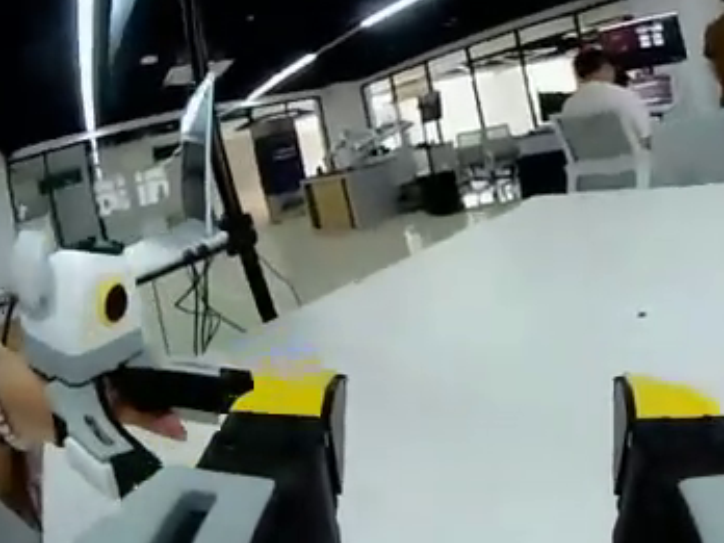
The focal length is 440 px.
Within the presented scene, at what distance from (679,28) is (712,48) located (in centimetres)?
96.6

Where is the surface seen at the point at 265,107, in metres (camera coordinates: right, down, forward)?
(-1.315, -2.022, 5.293)

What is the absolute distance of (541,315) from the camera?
46.9 cm

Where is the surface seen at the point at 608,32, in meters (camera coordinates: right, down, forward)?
(1.761, -1.738, 2.495)

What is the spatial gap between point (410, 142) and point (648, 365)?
5265 mm

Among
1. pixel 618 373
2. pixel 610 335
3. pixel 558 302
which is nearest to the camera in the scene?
pixel 618 373

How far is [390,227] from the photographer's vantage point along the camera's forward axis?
482.8cm

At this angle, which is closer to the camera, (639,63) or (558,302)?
(558,302)

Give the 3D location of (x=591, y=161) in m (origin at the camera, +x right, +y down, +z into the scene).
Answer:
(1.240, -0.581, 2.098)

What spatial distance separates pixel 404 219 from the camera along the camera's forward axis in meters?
5.089

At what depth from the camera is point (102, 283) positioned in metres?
0.222

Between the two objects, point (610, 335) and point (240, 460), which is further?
point (610, 335)

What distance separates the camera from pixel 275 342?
61.2 cm

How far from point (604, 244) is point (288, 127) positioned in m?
5.345

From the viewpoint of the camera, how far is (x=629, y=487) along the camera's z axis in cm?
7.2

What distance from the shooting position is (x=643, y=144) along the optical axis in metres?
1.854

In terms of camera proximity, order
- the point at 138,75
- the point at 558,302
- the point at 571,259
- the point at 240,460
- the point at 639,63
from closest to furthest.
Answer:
the point at 240,460, the point at 558,302, the point at 571,259, the point at 639,63, the point at 138,75

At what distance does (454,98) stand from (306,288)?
11.264ft

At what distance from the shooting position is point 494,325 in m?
0.486

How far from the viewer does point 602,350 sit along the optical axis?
0.359 metres

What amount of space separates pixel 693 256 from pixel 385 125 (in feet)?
16.727

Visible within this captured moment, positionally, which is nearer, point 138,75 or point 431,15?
point 138,75

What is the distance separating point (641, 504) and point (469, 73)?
585.4 cm
